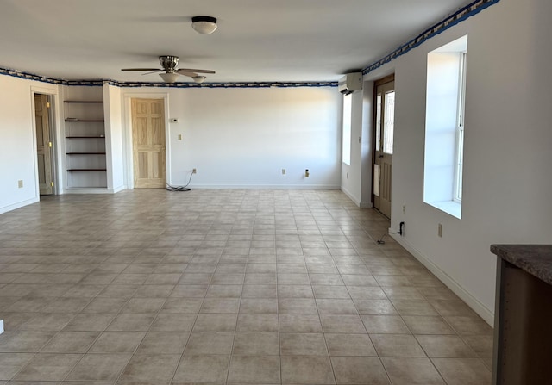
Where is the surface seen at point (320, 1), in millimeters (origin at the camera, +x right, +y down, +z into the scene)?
(340, -1467, 3477)

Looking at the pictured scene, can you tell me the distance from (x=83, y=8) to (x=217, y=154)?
617 centimetres

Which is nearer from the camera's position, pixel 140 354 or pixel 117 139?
pixel 140 354

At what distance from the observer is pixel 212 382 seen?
2.33 meters

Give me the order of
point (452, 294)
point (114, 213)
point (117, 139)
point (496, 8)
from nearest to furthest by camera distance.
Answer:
1. point (496, 8)
2. point (452, 294)
3. point (114, 213)
4. point (117, 139)

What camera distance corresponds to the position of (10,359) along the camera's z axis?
2553 mm

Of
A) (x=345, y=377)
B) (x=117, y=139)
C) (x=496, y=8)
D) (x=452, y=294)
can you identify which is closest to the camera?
(x=345, y=377)

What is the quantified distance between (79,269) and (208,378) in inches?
94.2

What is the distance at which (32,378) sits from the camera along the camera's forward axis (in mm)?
2355

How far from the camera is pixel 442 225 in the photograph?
3916 mm

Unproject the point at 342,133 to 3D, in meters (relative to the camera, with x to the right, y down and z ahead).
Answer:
(1.41, -1.25, 9.56)

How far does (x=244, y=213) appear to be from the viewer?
23.2ft

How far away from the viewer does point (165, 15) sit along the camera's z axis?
389cm

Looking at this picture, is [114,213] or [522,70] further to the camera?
[114,213]

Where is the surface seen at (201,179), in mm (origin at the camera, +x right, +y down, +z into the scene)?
(-1620, -281, 9852)

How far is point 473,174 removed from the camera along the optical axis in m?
3.31

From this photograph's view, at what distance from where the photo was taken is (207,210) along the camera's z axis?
7.28 meters

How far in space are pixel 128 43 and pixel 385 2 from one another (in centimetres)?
302

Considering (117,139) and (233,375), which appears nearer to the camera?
(233,375)

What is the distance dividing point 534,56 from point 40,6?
3.57 m

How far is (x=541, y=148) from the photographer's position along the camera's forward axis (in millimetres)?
2459

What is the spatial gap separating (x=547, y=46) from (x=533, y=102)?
0.30 meters

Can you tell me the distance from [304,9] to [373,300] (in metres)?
2.40
